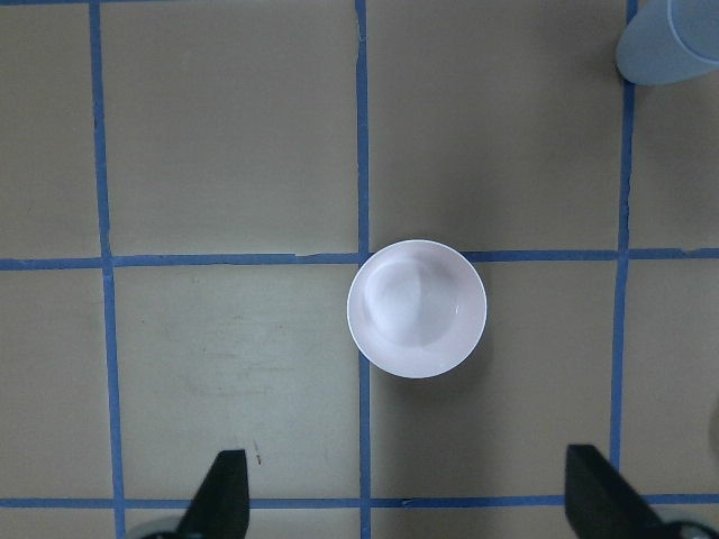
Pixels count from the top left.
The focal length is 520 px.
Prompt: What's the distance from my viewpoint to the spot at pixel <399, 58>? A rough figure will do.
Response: ~47 cm.

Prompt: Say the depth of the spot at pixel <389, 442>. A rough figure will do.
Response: ~50 cm.

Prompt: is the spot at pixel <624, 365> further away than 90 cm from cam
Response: No.

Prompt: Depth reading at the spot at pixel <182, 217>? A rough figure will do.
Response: ~48 cm.

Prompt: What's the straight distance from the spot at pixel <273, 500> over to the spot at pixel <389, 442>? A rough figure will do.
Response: ~13 cm.

